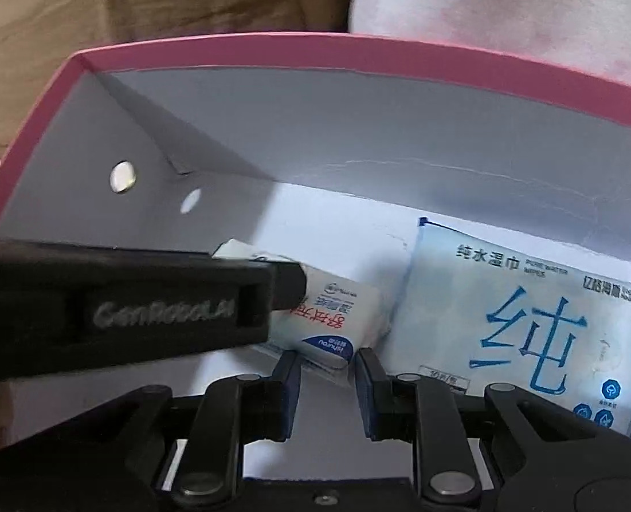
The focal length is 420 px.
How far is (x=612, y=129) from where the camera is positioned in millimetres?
103

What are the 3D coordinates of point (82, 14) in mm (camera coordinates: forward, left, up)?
(183, 129, 134)

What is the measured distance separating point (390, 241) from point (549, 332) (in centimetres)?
8.8

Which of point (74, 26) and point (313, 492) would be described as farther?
point (74, 26)

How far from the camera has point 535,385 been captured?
0.471ft

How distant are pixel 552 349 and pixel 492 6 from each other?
13.0 cm

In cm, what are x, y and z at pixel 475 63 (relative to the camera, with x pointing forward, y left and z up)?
(10.7, -4.5, 5.6)

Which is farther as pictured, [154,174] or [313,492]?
[154,174]

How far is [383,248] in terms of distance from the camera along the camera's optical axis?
205 mm

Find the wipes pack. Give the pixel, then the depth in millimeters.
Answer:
[533,325], 153 millimeters

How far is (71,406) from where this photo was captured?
21.0 centimetres

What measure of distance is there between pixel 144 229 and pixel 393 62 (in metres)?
0.185

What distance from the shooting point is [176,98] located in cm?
18.1

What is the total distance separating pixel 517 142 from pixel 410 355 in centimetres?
9.3

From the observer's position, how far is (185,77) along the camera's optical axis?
16.1 cm

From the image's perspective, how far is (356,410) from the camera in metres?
0.182

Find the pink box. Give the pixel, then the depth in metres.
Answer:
(418, 65), 0.117 metres

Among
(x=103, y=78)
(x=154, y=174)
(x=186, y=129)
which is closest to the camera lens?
(x=103, y=78)

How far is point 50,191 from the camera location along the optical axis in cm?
17.8
